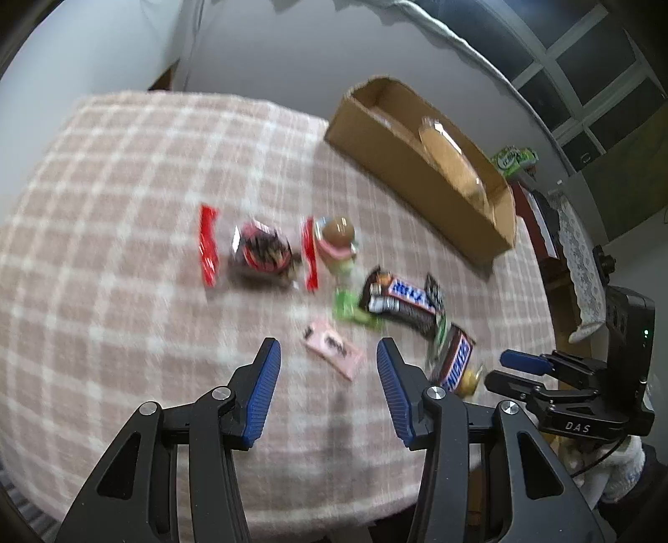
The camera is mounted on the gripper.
the point at column 251, row 140 camera depth:
0.219 m
shallower of the point at column 346, row 465 and the point at column 322, row 237:
the point at column 346, row 465
camera-to-point at column 170, row 379 distance:
0.130 m
front-most of the point at column 123, row 390, the point at column 367, row 203:
the point at column 123, row 390
depth reading for the point at column 350, row 175:
0.255 m
